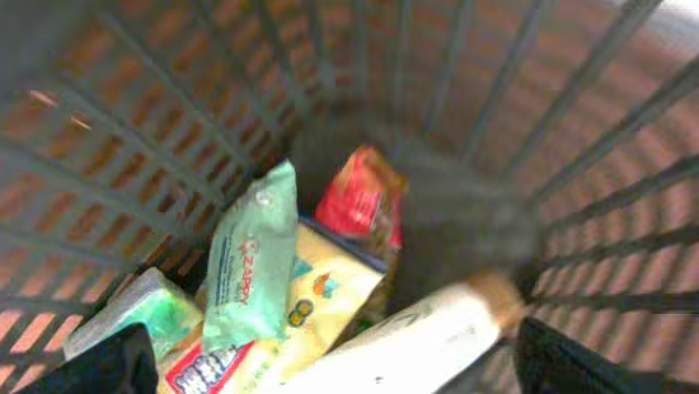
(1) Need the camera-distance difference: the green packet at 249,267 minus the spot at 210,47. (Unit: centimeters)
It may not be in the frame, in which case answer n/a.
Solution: 4.6
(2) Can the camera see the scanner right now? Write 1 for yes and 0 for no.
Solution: 0
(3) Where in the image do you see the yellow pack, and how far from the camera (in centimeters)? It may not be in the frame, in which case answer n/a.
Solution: 329,287, 29.5 cm
